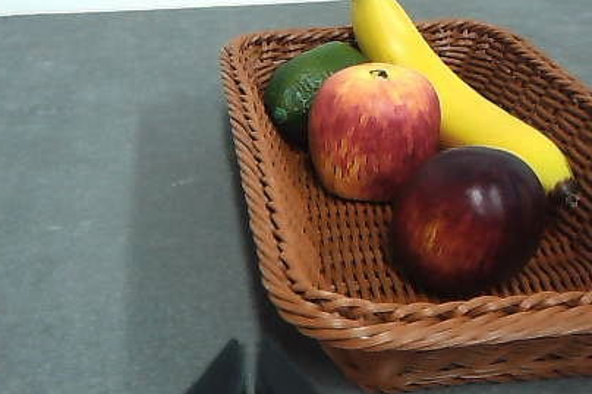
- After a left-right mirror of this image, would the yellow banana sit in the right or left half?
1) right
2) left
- 2)
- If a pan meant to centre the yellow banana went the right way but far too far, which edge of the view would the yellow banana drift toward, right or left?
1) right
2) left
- 2)
